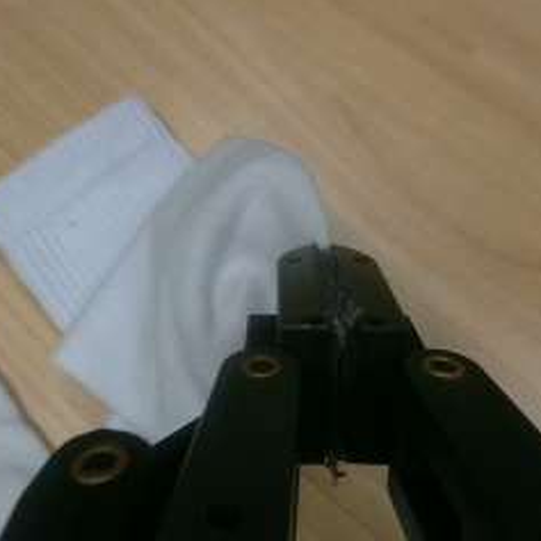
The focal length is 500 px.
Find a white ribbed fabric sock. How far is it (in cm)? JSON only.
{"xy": [62, 211], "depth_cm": 17.1}
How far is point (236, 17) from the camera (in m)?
0.204
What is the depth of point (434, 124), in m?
0.186
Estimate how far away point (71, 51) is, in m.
0.196
